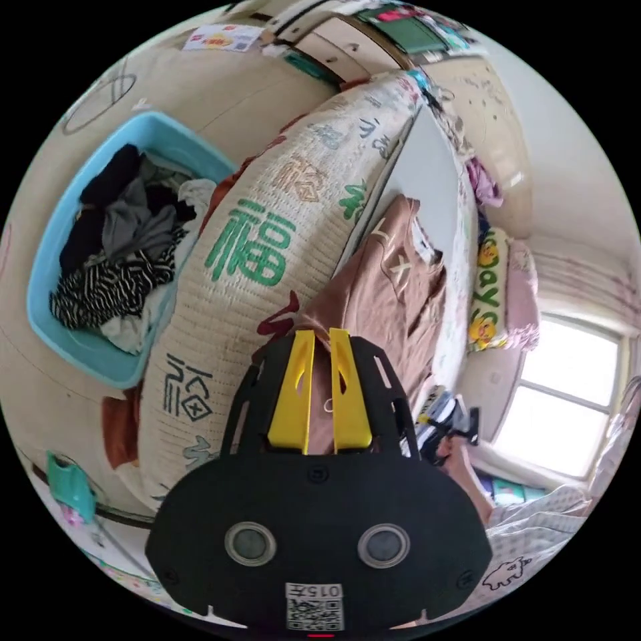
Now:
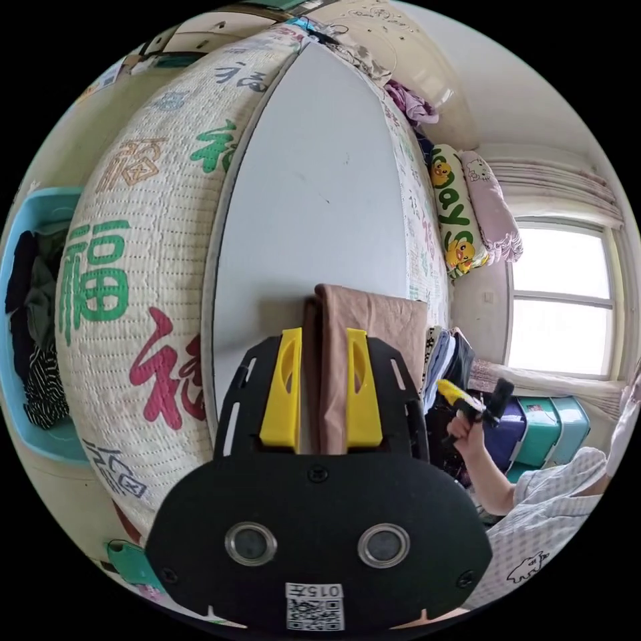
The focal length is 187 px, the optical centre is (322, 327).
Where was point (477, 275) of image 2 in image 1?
[491, 355]
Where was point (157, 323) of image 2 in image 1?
[291, 302]
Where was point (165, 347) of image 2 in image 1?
[289, 319]
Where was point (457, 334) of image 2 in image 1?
[457, 399]
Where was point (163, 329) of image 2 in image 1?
[292, 307]
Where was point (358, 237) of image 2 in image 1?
[411, 296]
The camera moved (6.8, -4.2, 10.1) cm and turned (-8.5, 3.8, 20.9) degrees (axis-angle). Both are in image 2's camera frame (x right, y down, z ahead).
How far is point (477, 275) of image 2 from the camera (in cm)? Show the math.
Same point in image 1: (491, 355)
Lens distortion: too large to triangulate
Depth by eye ≈ 126.3 cm
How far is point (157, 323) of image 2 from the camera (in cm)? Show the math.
Same point in image 1: (291, 302)
Lens distortion: too large to triangulate
Depth by eye ≈ 12.0 cm
